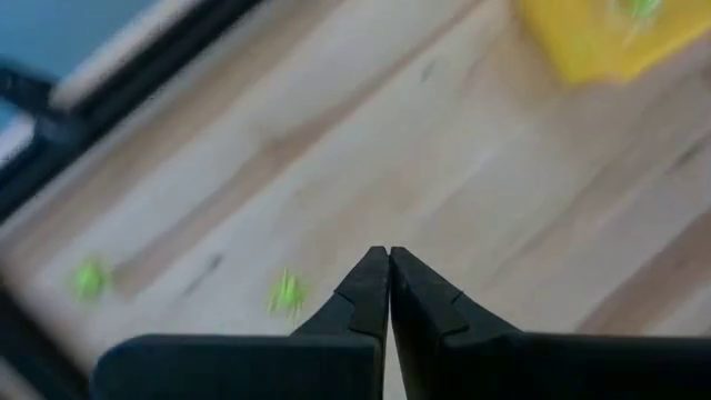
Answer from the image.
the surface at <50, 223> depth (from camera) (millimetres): 239
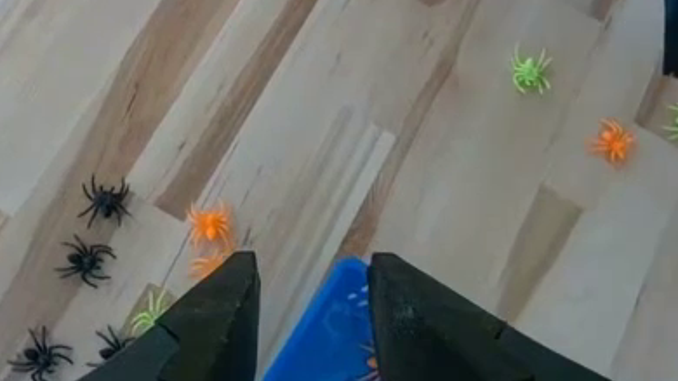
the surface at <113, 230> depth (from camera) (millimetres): 318
